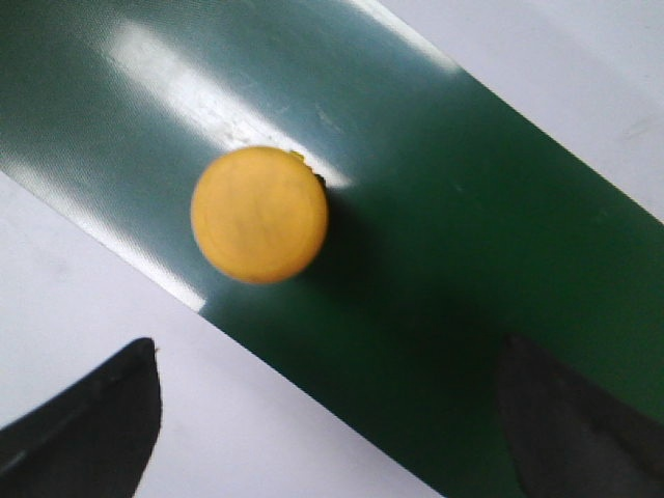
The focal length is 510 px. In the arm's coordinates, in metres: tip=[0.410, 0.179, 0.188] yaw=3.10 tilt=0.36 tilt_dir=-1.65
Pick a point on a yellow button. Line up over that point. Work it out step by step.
Yellow button: pixel (259, 202)
Going straight down, the gripper lands at: (336, 312)
Error right in the picture ≈ -0.021 m
Error up in the picture ≈ 0.042 m
Picture right, in the arm's axes = (cos(yaw), sin(yaw)) = (cos(3.10), sin(3.10)) = (-0.999, 0.042)
Picture up, in the arm's axes = (-sin(yaw), cos(yaw)) = (-0.042, -0.999)
Move = error right × picture right + error up × picture up = -0.021 × (-0.999, 0.042) + 0.042 × (-0.042, -0.999) = (0.019, -0.043) m
Goal = tip + move = (0.410, 0.179) + (0.019, -0.043) = (0.429, 0.136) m
Length of the move = √(0.019² + (-0.043)²) = 0.047 m
Lined up to begin with (within 0.02 m)? 0.047 ≥ 0.02, so no
